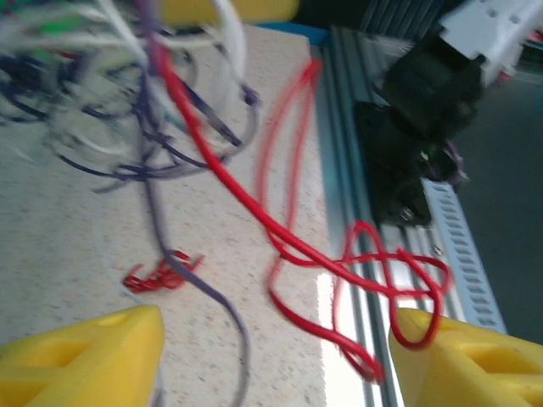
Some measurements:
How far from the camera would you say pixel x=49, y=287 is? 26.6cm.
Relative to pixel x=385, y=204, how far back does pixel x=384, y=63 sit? 18.4cm.
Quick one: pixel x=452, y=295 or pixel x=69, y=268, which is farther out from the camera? Pixel x=452, y=295.
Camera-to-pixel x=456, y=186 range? 42.4cm.
